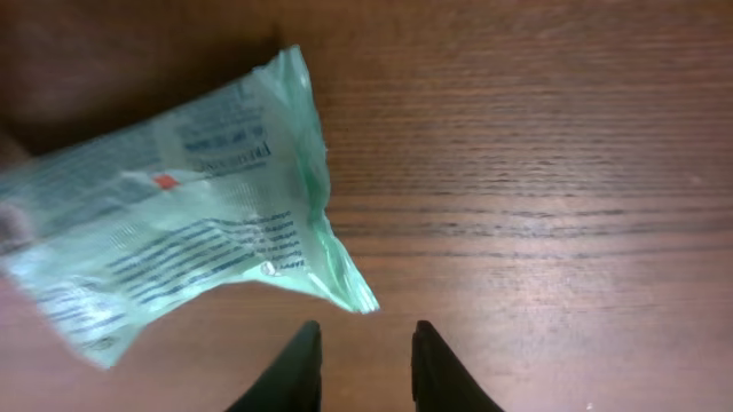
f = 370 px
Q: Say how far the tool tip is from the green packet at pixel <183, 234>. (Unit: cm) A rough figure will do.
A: Around 6 cm.
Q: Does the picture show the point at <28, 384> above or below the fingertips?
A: Below.
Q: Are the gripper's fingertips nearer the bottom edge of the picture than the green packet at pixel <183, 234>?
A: Yes.
